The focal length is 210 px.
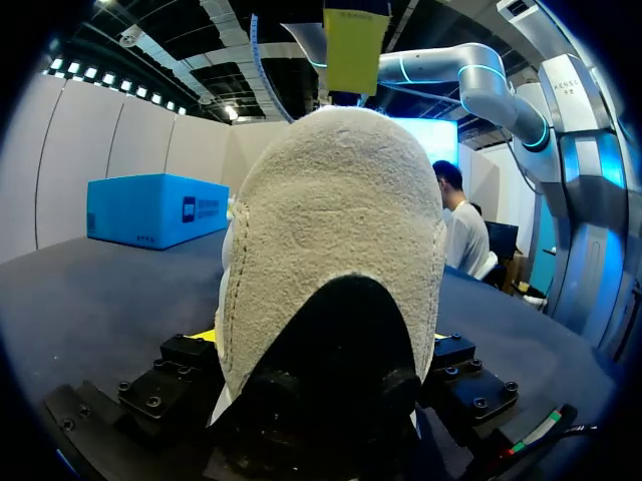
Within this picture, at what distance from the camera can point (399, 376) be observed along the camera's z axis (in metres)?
0.05

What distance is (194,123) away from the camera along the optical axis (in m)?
1.90

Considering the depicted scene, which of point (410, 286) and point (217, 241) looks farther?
point (217, 241)

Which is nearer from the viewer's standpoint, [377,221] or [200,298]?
[377,221]

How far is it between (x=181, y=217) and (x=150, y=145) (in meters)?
2.20

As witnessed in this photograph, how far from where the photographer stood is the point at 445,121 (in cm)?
140.1

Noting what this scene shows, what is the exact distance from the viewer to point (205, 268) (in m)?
0.27

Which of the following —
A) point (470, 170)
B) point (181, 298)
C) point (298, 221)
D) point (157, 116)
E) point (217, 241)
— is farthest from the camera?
point (470, 170)

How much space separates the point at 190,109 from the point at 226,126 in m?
3.18

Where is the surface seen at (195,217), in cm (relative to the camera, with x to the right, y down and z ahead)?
(-29.0, -6.4, 43.3)

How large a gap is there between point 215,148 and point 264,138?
649 mm

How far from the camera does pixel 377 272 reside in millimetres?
53

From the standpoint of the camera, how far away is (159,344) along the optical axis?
104mm

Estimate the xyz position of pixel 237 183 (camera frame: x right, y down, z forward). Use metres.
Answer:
(-1.025, -0.770, 2.445)

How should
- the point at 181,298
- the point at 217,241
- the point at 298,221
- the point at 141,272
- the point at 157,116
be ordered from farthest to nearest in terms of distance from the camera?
the point at 157,116 → the point at 217,241 → the point at 141,272 → the point at 181,298 → the point at 298,221

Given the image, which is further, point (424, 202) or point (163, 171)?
point (163, 171)

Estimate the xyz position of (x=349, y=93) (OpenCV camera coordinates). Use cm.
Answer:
(2.6, -12.9, 14.5)

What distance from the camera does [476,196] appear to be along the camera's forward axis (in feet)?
6.68

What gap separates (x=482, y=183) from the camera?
6.650ft

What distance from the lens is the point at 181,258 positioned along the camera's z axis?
11.61 inches

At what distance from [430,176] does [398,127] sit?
0.02m

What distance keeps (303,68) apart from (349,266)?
449.6cm

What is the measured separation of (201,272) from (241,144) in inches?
102.86
